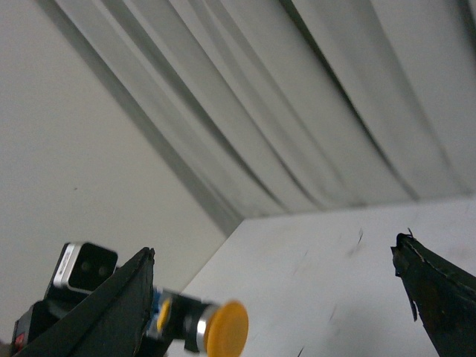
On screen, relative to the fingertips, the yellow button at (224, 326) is lower.
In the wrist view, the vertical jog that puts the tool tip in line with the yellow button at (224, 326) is 0.092 m down.
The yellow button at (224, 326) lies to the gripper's left.
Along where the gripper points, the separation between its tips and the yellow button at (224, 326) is 0.032 m.
